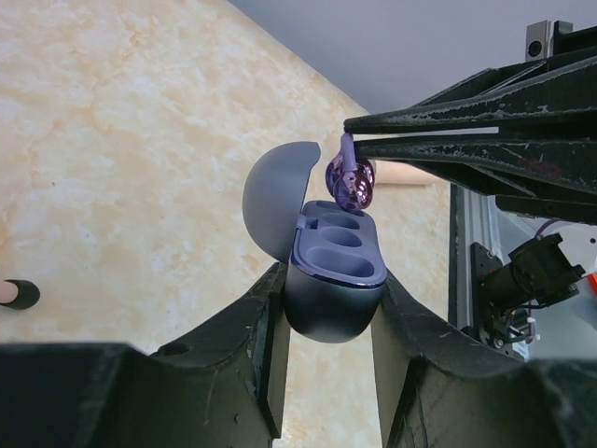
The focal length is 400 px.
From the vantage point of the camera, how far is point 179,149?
448 millimetres

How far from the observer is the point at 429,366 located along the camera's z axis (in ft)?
0.206

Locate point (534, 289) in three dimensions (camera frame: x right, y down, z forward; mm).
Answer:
(320, 89, 519)

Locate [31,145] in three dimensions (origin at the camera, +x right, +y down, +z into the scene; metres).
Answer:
(-0.230, -0.068, 0.363)

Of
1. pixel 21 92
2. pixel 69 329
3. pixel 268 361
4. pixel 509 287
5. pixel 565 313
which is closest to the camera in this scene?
pixel 268 361

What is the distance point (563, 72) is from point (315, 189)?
43.0cm

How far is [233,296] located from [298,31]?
21.54 inches

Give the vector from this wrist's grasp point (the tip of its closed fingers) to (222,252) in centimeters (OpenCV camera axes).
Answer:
(-8.6, 0.9, 25.7)

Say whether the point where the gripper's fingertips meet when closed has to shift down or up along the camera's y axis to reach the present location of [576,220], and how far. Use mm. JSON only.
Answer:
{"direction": "up", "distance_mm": 21}

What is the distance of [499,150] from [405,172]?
0.521 m

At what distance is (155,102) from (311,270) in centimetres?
42.4

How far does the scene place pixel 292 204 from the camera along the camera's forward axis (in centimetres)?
12.7

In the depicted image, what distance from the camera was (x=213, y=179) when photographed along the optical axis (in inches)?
17.69

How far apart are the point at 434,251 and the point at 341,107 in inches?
11.34

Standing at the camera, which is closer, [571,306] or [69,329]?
[69,329]

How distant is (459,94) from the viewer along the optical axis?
0.153 metres

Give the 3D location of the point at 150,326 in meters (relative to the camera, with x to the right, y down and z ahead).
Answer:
(-0.118, 0.082, 0.333)

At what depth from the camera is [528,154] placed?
4.52 inches

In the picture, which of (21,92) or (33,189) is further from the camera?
(21,92)

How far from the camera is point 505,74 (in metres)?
0.154

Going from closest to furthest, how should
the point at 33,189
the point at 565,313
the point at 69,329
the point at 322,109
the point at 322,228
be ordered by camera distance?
the point at 322,228, the point at 69,329, the point at 33,189, the point at 322,109, the point at 565,313

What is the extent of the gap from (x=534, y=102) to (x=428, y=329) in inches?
2.96

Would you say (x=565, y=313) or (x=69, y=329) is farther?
(x=565, y=313)

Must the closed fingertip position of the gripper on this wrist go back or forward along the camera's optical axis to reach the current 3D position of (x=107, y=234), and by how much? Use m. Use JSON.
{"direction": "forward", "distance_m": 0.207}

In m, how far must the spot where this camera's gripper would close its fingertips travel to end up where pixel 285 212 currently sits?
0.035

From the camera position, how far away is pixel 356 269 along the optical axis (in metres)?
0.114

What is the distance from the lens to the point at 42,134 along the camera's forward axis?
0.373m
